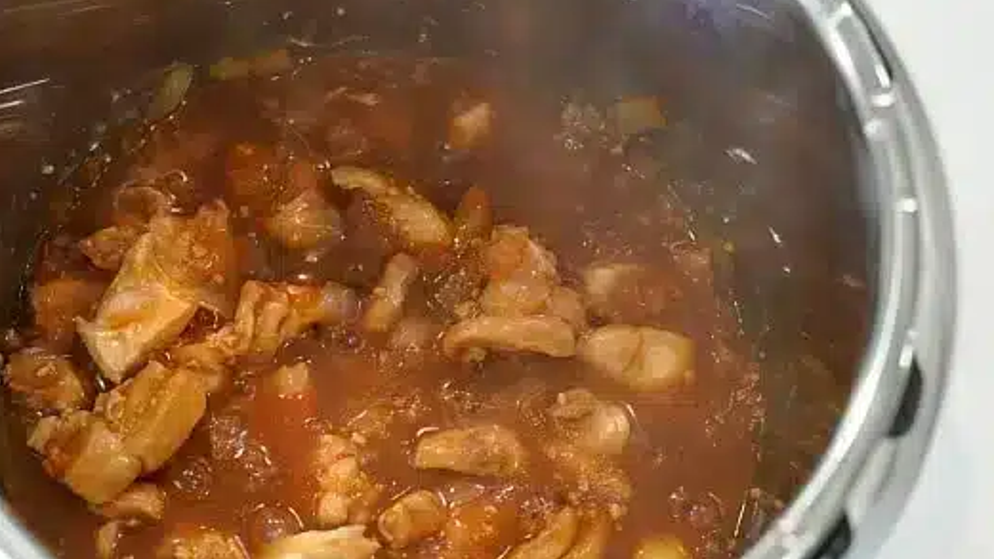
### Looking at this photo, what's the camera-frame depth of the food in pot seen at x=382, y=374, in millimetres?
596 millimetres

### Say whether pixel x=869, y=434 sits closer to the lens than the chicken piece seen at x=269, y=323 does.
yes

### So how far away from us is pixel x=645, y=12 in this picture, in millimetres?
601 millimetres

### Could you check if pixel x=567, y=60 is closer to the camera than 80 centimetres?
yes

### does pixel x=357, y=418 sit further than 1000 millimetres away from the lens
no

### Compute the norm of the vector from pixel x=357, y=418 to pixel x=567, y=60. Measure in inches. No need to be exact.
5 inches

